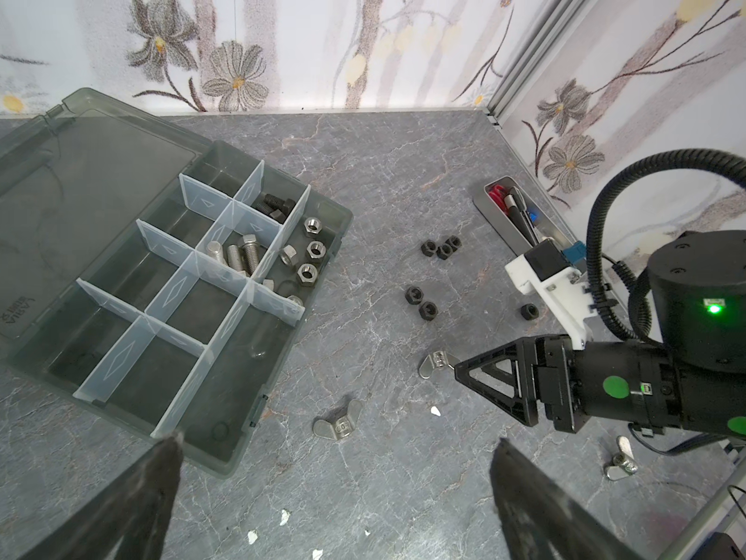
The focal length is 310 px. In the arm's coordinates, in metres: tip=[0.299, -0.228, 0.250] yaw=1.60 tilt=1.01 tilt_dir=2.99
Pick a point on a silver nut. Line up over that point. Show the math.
Silver nut: pixel (308, 273)
Going straight down, the gripper lands at: (262, 464)
Gap right in the image ≈ 0.037 m
Gap up in the image ≈ 0.197 m
Image right, in the arm's axes = (cos(yaw), sin(yaw)) = (cos(1.60), sin(1.60)) = (-0.029, 1.000)
Image up, in the arm's axes = (-sin(yaw), cos(yaw)) = (-1.000, -0.029)
Move = gap right × image right + gap up × image up = 0.037 × (-0.029, 1.000) + 0.197 × (-1.000, -0.029) = (-0.198, 0.031) m
New position = tip + move = (0.299, -0.228) + (-0.198, 0.031) = (0.101, -0.197) m
Distance to move = √((-0.198)² + 0.031²) = 0.200 m
Lined up to begin with (within 0.02 m)? 0.200 ≥ 0.02, so no
